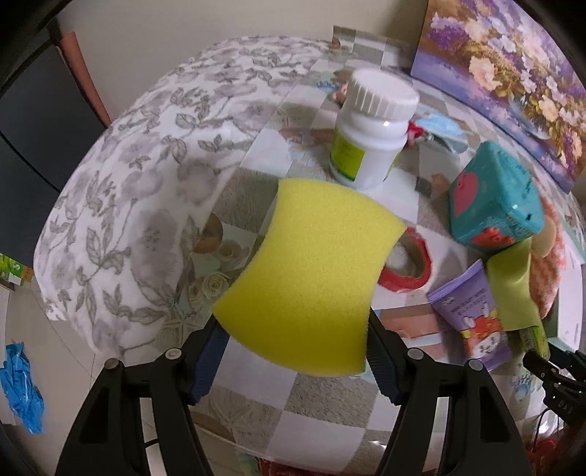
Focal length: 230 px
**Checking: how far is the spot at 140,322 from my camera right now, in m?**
About 0.158 meters.

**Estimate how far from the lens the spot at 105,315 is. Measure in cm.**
About 15.8 centimeters.

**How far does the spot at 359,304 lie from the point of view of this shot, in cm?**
About 9.7 centimeters.

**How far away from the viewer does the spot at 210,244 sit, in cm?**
About 18.2 centimeters.

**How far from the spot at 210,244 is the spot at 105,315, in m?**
About 0.136 meters.

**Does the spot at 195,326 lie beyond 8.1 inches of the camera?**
No.

